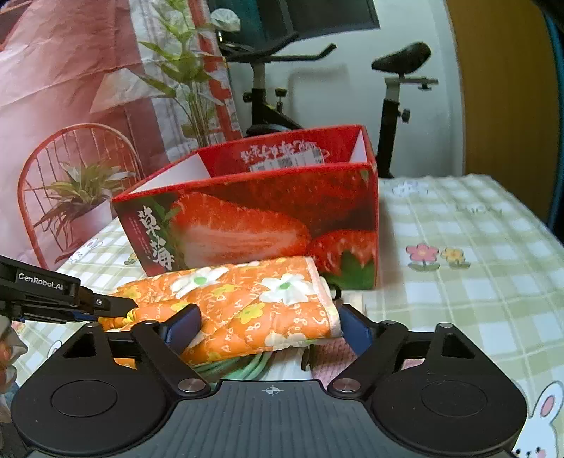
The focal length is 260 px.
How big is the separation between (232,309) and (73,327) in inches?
12.01

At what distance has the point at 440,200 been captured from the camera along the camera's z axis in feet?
1.225

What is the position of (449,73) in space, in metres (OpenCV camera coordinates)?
(0.726, -0.695, 0.696)

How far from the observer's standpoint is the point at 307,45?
3.424 ft

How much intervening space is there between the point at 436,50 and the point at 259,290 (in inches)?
51.25

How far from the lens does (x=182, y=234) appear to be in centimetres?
28.1

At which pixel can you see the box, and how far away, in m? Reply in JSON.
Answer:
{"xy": [268, 225], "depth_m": 0.241}

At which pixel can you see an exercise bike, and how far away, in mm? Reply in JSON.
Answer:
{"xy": [259, 104], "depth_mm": 1078}

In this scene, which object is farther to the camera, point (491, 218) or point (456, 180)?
point (456, 180)

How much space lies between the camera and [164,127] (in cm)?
78.4

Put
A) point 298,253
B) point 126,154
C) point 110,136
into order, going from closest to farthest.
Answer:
point 298,253
point 110,136
point 126,154

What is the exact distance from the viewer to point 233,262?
0.282 m

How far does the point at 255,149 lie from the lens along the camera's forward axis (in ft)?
1.419

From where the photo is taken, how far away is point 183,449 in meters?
0.036

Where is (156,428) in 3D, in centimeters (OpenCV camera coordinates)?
(-2.3, 3.7, 4.0)

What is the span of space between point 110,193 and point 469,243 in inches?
33.45

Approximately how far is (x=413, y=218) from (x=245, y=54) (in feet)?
2.735

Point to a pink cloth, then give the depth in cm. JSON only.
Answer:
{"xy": [338, 359], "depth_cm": 16.5}

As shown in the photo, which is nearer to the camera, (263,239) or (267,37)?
(263,239)

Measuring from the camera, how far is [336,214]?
0.702 ft
